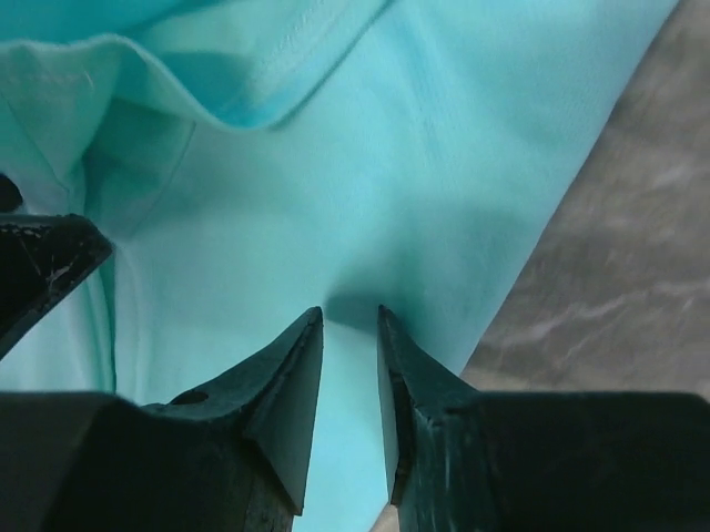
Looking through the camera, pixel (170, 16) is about 5.1 inches away.
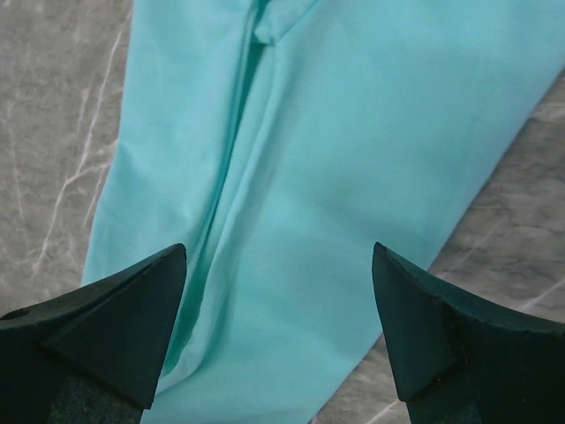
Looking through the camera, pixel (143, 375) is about 4.2 inches away.
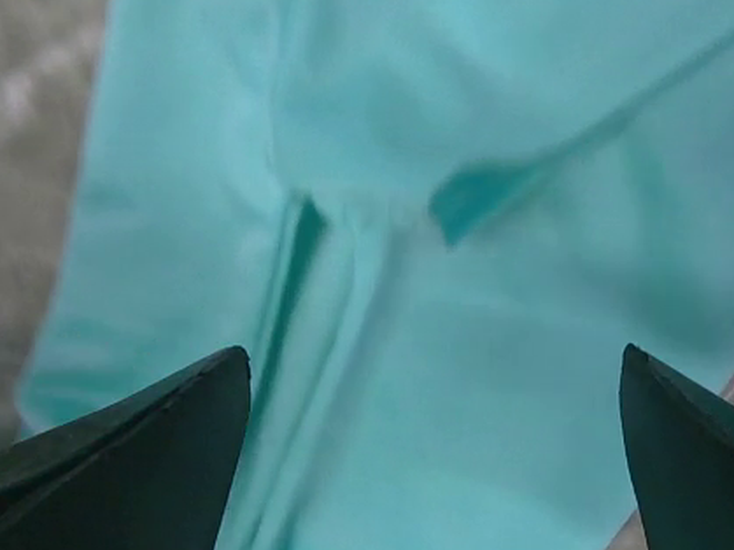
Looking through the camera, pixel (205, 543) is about 5.0 inches away.
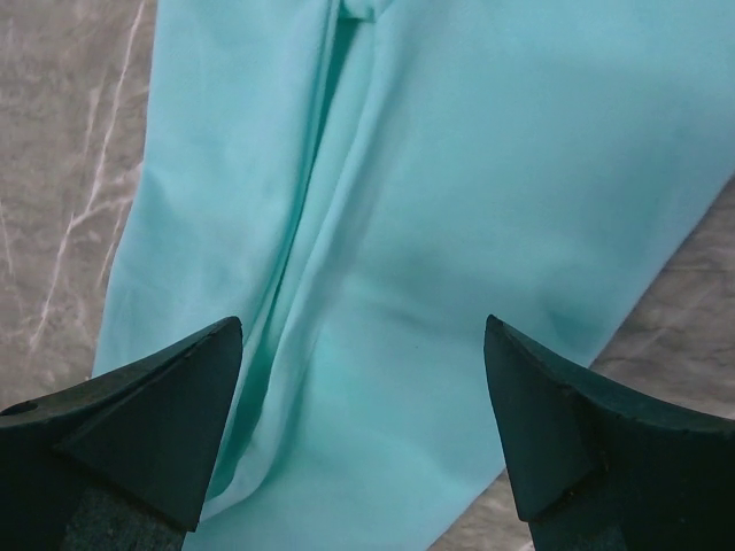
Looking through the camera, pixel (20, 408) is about 3.0 inches away.
